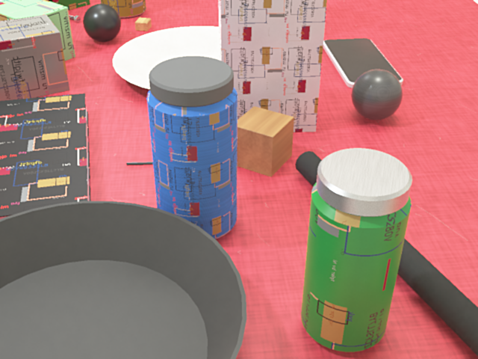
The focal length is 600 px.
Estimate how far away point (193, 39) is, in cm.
87.7
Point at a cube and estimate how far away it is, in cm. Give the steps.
Location: (264, 140)
Endpoints: (262, 174), (266, 109)
Size in the image = √((266 − 262)² + (174 − 109)²) = 65 px
Actual size ≈ 6.7 cm
Depth = focal length × actual size / size in the image = 600 × 6.7 / 65 = 61.8 cm
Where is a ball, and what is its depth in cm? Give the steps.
Location: (376, 94)
Endpoints: (351, 94), (402, 94)
Size in the image = 402 − 351 = 51 px
Actual size ≈ 5.6 cm
Depth = focal length × actual size / size in the image = 600 × 5.6 / 51 = 65.9 cm
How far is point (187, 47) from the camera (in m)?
0.87
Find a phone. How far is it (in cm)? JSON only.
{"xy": [356, 58], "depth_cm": 83.0}
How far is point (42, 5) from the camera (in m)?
0.81
